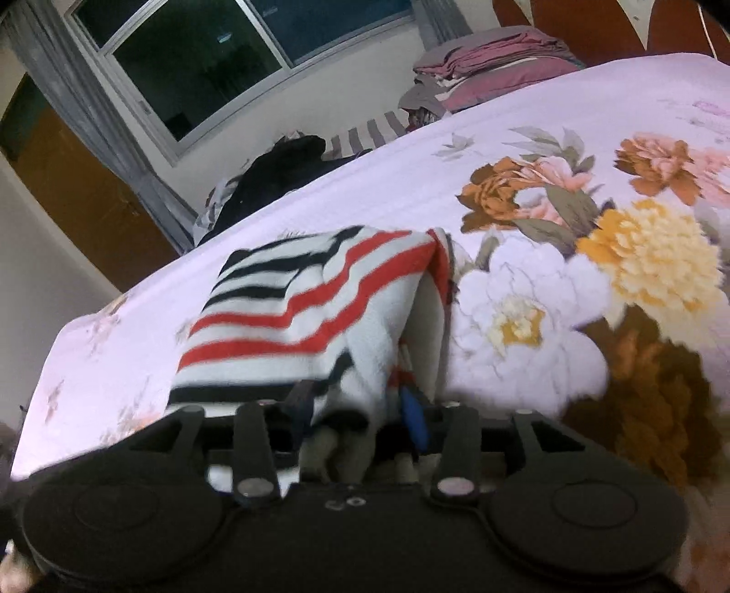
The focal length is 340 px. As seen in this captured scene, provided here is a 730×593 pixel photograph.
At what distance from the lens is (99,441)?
1.137 feet

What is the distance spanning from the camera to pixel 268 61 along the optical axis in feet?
4.592

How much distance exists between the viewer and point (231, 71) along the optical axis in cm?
141.0

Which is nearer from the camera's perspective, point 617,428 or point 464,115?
point 617,428

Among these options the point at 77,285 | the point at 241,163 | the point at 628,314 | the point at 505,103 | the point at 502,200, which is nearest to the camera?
the point at 628,314

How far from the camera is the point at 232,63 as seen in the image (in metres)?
1.382

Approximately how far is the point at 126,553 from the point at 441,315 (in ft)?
0.667

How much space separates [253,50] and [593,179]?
1855 millimetres

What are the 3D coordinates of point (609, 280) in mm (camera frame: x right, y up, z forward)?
(160, 19, 173)

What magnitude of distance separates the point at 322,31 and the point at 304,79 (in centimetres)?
29.7

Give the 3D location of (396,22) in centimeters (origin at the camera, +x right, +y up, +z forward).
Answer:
(19.1, 146.3, 125.0)

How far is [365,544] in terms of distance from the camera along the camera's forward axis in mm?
44

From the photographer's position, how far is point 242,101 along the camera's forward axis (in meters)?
1.518

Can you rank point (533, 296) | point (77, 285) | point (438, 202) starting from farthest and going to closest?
point (77, 285) > point (438, 202) > point (533, 296)

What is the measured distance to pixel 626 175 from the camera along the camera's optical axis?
0.674ft

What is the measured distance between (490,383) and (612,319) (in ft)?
0.278

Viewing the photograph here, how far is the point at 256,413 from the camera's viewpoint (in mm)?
88

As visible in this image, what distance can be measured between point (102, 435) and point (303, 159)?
3.846ft

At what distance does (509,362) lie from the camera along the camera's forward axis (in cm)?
18.0

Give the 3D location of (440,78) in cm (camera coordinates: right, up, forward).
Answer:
(24.0, 67.9, 80.5)

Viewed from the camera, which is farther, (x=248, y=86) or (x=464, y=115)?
(x=248, y=86)

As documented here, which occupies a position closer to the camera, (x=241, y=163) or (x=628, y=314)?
(x=628, y=314)

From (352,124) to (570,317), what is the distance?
5.788 feet
